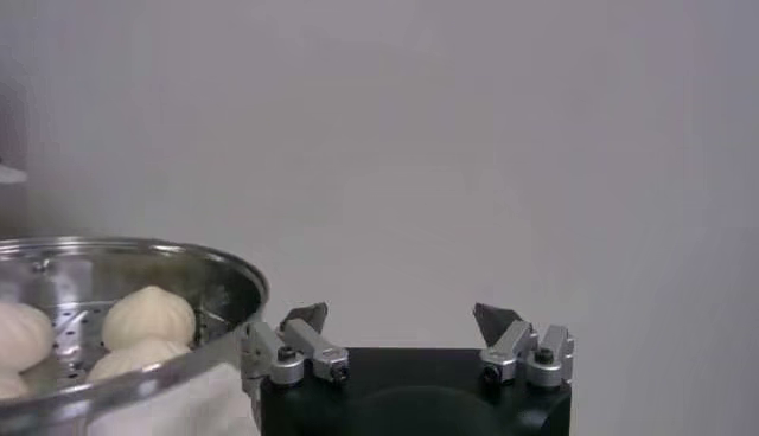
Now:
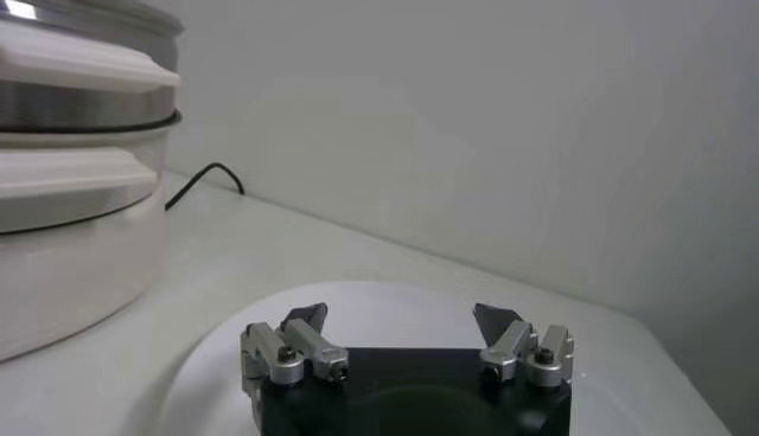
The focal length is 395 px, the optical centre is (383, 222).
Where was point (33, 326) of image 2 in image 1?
out of view
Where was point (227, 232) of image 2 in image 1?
hidden
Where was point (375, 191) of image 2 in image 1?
hidden
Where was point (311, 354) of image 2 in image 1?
on the gripper
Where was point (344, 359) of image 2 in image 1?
on the gripper
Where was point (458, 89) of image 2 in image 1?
[527, 262]
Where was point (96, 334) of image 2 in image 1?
out of view
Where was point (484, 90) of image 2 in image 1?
[555, 264]
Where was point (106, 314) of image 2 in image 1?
out of view
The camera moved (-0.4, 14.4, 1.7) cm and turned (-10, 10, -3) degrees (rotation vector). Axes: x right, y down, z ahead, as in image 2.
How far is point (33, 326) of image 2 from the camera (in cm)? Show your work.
Match in image 1: out of view, so can't triangulate
Estimated depth ≈ 24.0 cm
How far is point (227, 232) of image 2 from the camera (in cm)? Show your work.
Match in image 1: hidden, so can't triangulate
Estimated depth ≈ 49.6 cm
